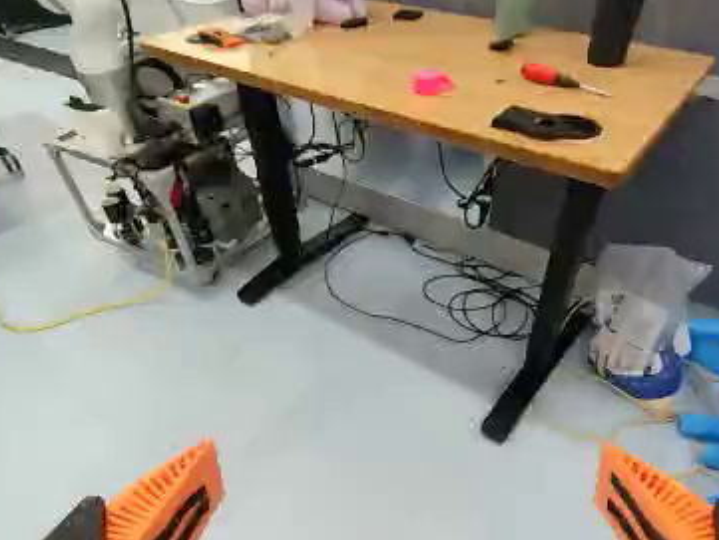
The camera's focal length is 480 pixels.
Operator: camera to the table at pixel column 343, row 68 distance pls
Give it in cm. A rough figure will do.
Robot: Maybe 96 cm.
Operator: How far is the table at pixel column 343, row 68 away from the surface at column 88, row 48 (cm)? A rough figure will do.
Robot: Around 60 cm.
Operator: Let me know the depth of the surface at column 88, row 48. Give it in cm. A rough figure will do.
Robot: The depth is 117 cm.
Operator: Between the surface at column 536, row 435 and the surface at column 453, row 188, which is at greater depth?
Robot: I think the surface at column 453, row 188.
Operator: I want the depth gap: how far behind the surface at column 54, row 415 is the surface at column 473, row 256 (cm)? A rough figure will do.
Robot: Around 36 cm, I think.
